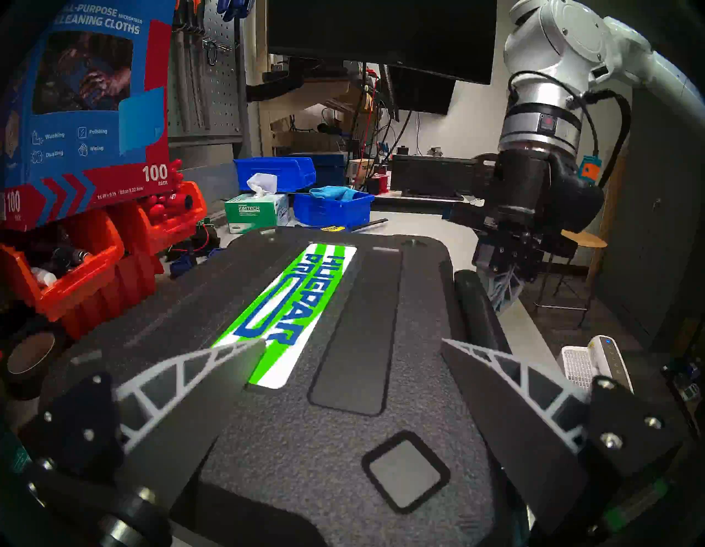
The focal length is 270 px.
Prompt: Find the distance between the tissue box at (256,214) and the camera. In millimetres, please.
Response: It's 592 millimetres away.

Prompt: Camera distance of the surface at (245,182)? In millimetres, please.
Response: Roughly 667 millimetres from the viewpoint.

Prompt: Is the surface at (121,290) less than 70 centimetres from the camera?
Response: Yes

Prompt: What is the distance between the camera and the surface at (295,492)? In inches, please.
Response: Somewhere near 2.6 inches.

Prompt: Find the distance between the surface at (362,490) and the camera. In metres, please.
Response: The camera is 0.066 metres from the surface at (362,490).

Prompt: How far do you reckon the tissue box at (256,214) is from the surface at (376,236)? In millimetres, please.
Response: roughly 433 millimetres

